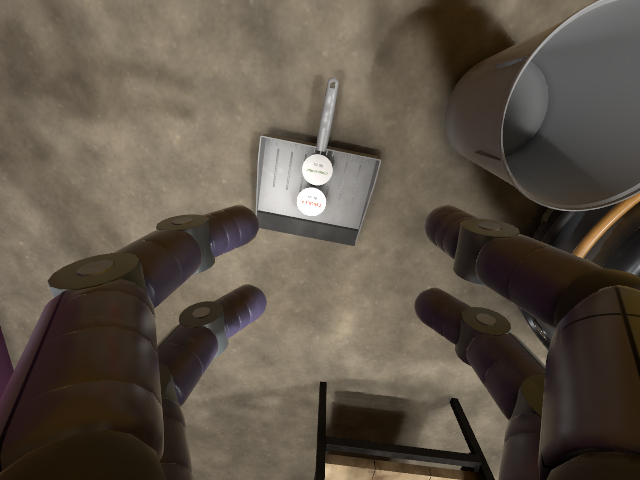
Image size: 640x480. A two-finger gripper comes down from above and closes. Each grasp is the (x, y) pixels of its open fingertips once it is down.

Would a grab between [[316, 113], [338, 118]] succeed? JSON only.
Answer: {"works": true}

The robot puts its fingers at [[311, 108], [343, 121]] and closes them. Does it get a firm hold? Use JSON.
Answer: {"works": true}

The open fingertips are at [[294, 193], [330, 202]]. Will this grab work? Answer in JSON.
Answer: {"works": true}

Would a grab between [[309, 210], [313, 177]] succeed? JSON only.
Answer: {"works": false, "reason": "finger_hits_object"}

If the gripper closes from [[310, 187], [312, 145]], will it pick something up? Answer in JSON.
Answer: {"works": false, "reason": "blocked"}

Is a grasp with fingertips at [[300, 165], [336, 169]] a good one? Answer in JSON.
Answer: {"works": true}

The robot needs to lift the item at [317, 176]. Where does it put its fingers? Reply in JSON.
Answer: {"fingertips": [[299, 162], [336, 172]]}

